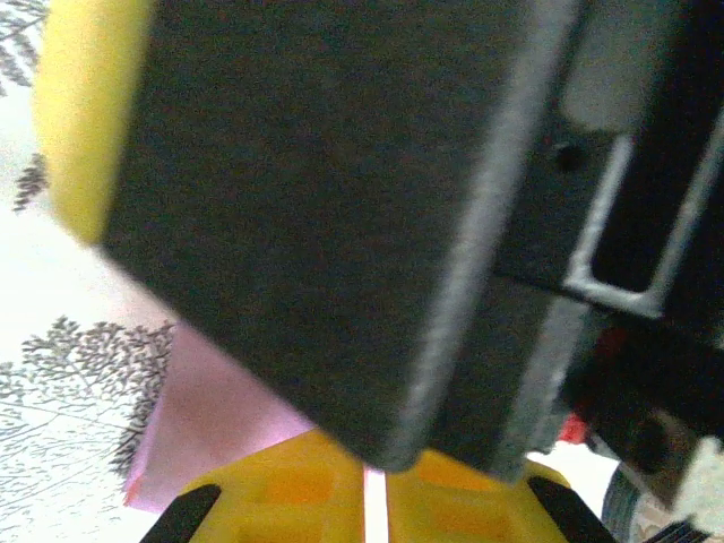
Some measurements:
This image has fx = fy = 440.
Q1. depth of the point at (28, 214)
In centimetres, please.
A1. 9.2 cm

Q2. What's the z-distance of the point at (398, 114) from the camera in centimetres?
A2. 3.4 cm

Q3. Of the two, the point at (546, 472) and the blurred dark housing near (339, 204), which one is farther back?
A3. the point at (546, 472)

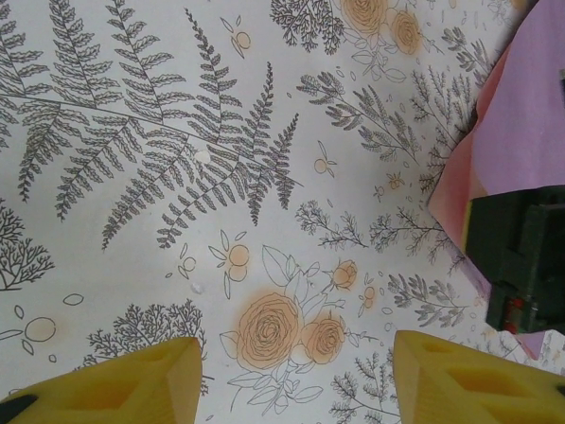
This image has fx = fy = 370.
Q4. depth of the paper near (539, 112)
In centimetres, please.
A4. 34.4 cm

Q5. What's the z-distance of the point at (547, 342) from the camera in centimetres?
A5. 41.1 cm

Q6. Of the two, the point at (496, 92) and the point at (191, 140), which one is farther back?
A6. the point at (496, 92)

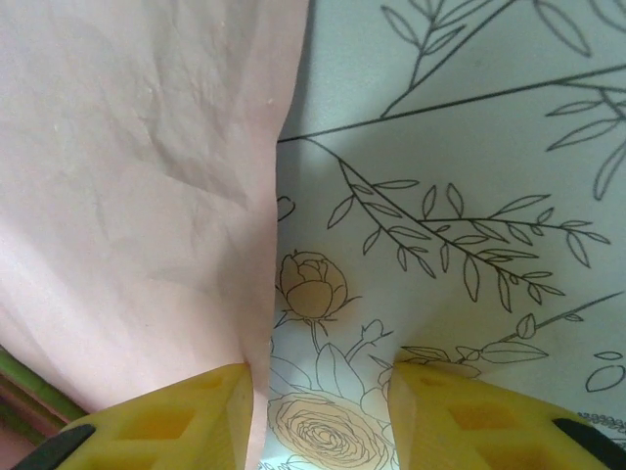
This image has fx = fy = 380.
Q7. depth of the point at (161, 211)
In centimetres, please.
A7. 8.5 cm

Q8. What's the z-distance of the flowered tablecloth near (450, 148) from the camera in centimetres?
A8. 5.9 cm

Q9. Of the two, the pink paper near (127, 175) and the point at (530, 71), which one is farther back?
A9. the pink paper near (127, 175)

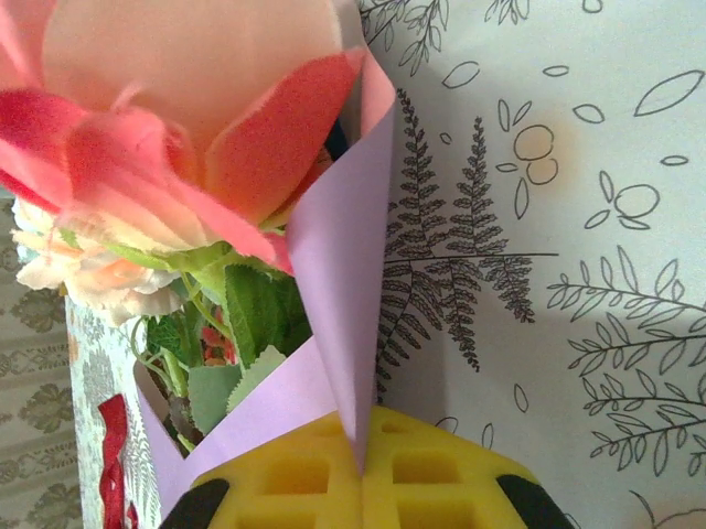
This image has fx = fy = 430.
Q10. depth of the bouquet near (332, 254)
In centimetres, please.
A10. 7.6 cm

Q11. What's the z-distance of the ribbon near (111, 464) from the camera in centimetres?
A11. 37.4 cm

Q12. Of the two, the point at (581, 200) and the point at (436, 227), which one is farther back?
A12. the point at (436, 227)

